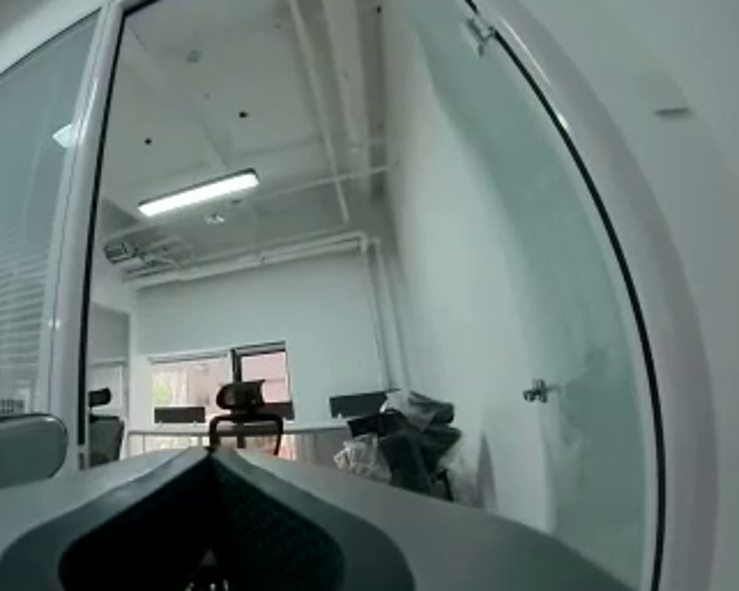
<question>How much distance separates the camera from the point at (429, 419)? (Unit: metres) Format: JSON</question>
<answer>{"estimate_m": 2.319}</answer>
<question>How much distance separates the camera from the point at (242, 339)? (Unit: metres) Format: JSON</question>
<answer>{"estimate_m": 4.592}</answer>
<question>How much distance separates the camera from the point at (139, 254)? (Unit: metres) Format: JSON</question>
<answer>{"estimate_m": 4.269}</answer>
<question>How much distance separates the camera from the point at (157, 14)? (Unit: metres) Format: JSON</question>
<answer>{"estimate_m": 1.854}</answer>
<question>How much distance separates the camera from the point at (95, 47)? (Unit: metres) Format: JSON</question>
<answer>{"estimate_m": 0.762}</answer>
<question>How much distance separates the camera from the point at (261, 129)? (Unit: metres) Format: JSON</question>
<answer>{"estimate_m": 3.434}</answer>
